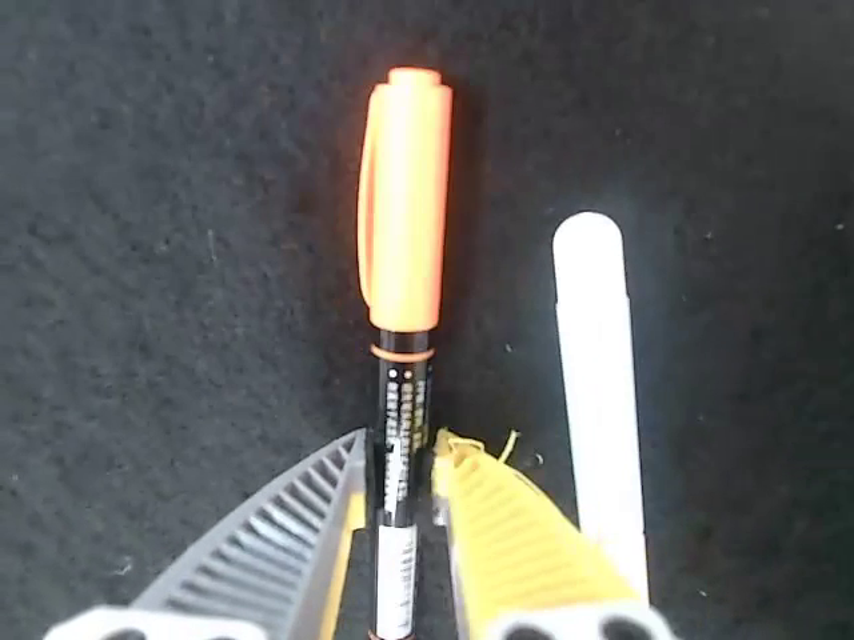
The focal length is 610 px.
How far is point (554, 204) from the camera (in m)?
0.119
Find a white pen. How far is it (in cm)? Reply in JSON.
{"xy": [599, 362], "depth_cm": 13.0}
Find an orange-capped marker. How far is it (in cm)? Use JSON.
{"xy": [403, 215], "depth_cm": 11.6}
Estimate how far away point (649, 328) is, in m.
0.127
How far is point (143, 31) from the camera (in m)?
0.114
